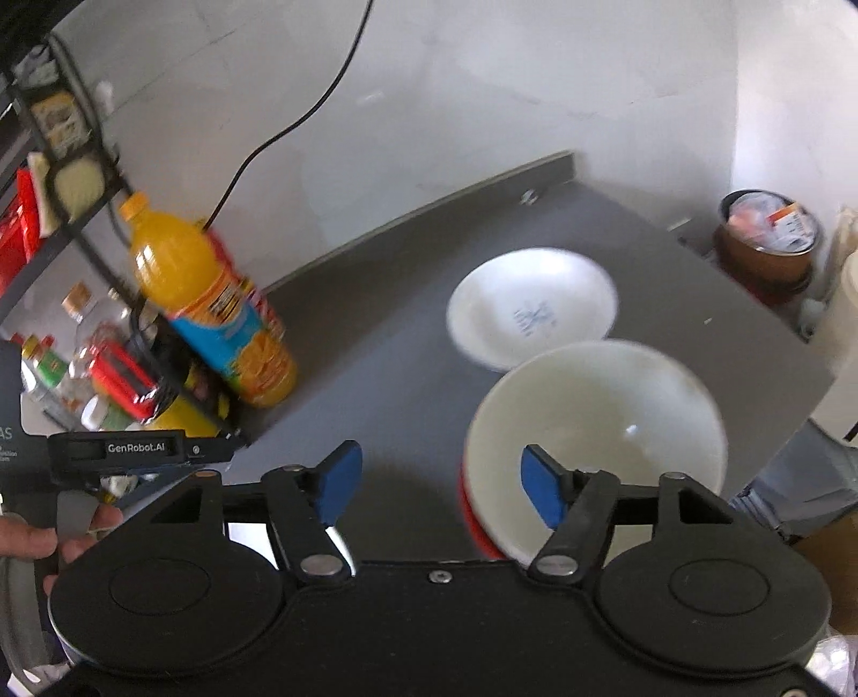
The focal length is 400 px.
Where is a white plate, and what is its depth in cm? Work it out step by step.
Position in the image: (525, 303)
Opposite edges: (448, 332), (610, 276)
Size in pixels = √((610 − 448)² + (332 − 276)²) = 171 px
Actual size ≈ 17.7 cm
Depth = focal length × actual size / size in pixels = 400 × 17.7 / 171 = 41.4 cm
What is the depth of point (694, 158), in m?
0.67
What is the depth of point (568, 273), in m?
0.41
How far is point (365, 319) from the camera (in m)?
0.50
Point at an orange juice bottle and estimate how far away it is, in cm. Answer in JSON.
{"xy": [180, 272], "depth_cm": 30.4}
